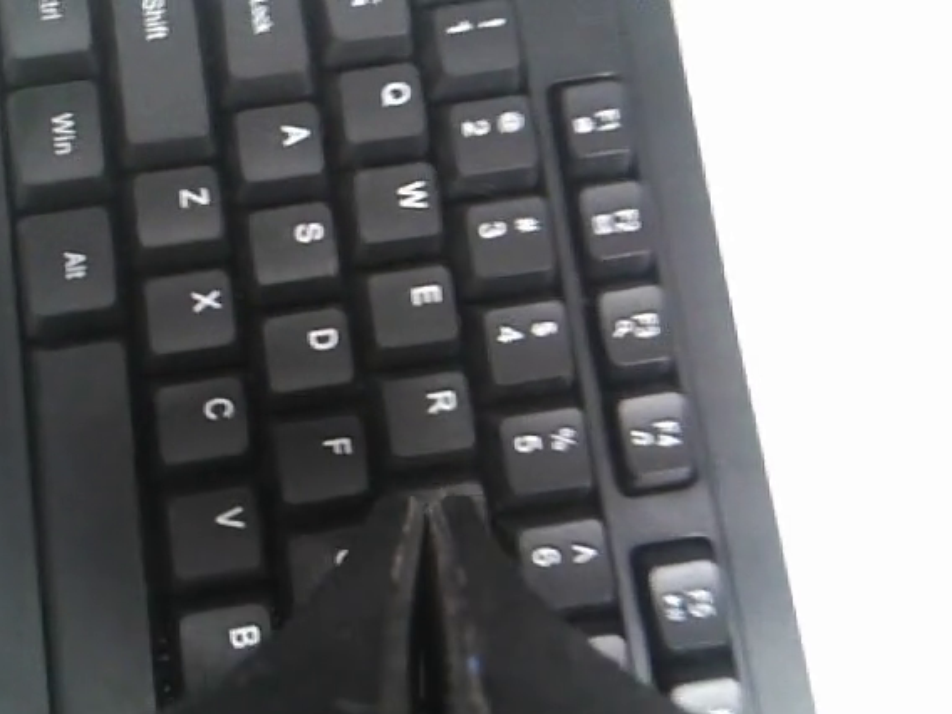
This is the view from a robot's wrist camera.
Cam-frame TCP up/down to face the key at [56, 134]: up
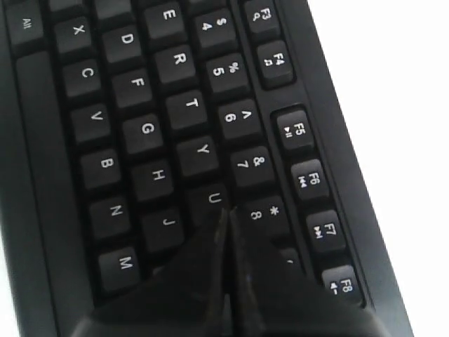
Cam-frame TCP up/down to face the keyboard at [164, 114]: up
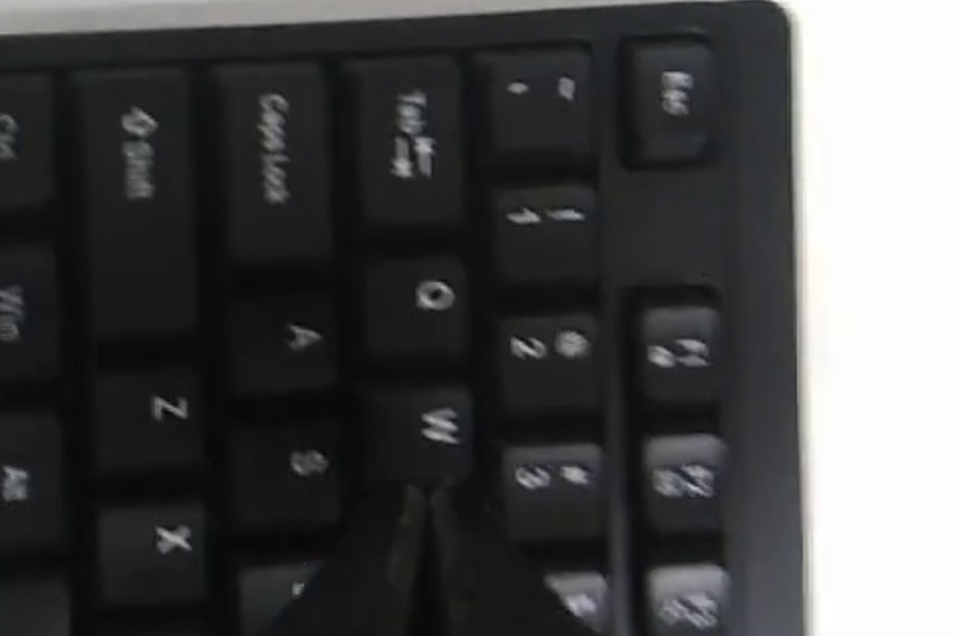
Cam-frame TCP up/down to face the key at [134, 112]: up
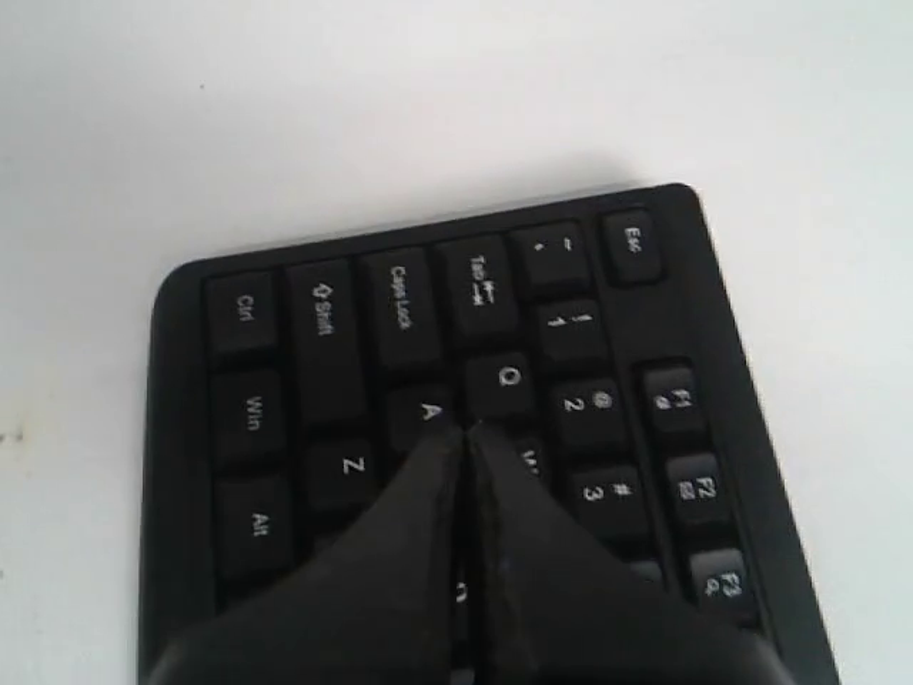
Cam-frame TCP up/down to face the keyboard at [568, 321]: up
